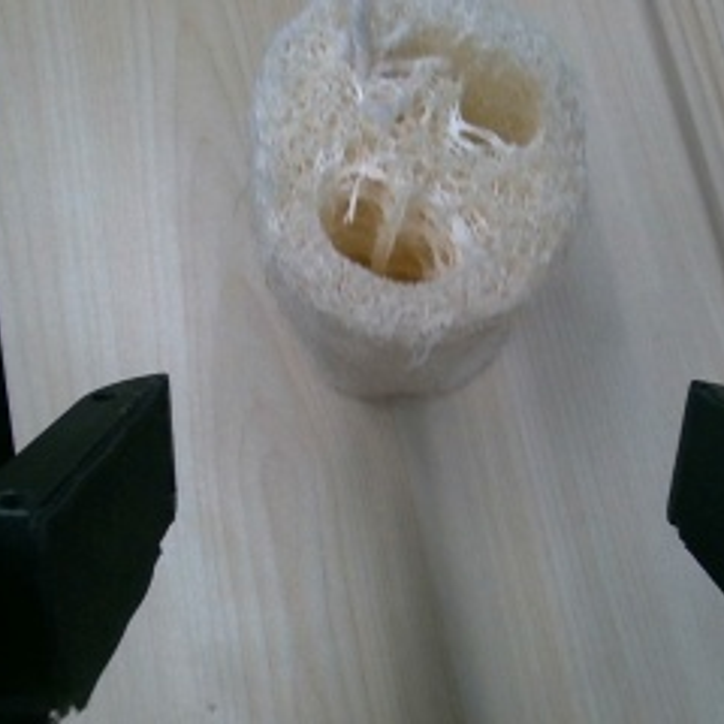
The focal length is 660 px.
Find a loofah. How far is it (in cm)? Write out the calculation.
Location: (417, 128)
Edges: (254, 199), (583, 199)
Apparent size = 583 - 254 = 329 px
Physical size: about 5.6 cm
Distance = focal length * physical size / apparent size = 660 * 5.6 / 329 = 11.2 cm
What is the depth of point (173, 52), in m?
0.202
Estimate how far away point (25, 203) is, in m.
0.195
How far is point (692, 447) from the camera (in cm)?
9.3
